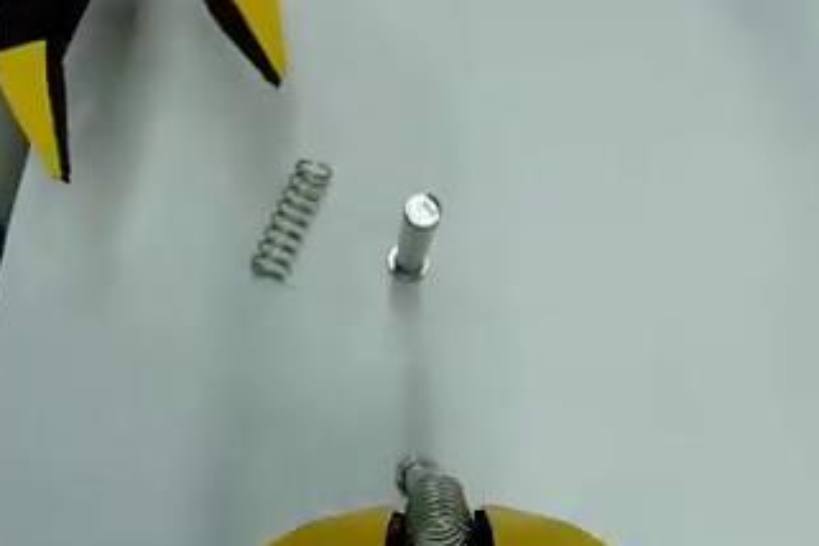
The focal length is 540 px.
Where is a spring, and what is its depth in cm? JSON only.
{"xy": [299, 202], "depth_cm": 22.4}
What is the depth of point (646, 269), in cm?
23.6
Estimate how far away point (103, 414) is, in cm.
19.3
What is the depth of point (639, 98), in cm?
26.5
